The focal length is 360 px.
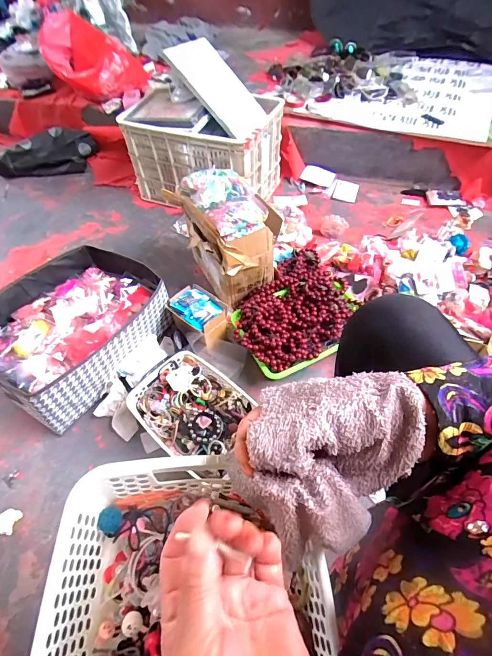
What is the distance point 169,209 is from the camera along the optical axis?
143.6cm

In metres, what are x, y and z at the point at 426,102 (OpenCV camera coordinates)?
(0.743, -0.928, 1.473)

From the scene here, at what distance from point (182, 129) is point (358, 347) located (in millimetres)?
1064

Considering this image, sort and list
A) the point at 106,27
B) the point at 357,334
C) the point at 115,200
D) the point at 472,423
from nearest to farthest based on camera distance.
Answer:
the point at 472,423
the point at 357,334
the point at 115,200
the point at 106,27

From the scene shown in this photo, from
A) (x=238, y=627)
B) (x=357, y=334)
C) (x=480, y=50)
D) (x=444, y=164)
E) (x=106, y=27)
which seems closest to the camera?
(x=238, y=627)

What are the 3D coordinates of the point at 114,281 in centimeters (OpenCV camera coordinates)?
(-37.6, -13.2, 102.3)

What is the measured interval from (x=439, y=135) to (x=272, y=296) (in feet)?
3.296

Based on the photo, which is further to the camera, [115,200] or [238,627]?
[115,200]

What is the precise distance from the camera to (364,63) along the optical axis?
1.671 metres

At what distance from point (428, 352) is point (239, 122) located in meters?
1.233

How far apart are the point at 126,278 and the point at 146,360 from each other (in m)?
0.272

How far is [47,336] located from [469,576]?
90.3 cm

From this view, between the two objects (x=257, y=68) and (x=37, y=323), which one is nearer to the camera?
(x=37, y=323)

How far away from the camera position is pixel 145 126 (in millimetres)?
1235

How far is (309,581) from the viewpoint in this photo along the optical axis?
282 millimetres

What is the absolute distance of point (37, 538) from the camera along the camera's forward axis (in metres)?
0.722

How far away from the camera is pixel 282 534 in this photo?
0.252 m

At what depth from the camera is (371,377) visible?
0.274m

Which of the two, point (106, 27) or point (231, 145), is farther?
point (106, 27)

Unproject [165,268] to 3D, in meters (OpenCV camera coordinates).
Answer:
(-0.282, -0.208, 1.246)

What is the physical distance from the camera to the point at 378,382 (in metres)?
0.268

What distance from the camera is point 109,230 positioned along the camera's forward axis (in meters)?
1.367

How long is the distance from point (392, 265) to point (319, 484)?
900 millimetres
